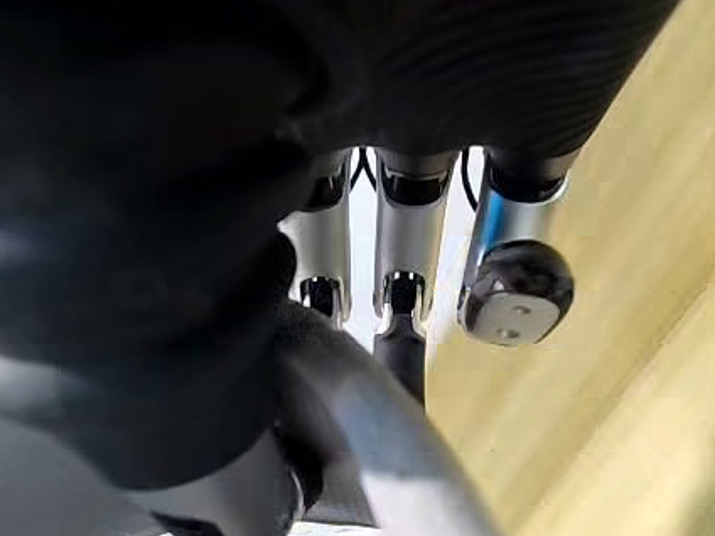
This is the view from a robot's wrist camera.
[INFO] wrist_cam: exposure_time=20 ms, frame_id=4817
> distance from camera to the point at (425, 519)?
Somewhere near 2.2 inches.
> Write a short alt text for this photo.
Close-up of silver and black robot fingers
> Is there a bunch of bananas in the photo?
No, there isn't.
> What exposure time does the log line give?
The log line gives an exposure time of 20 ms.
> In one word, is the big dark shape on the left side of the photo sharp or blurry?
Blurry
> Let me know the depth of the point at (353, 108).
2.5 inches from the camera.
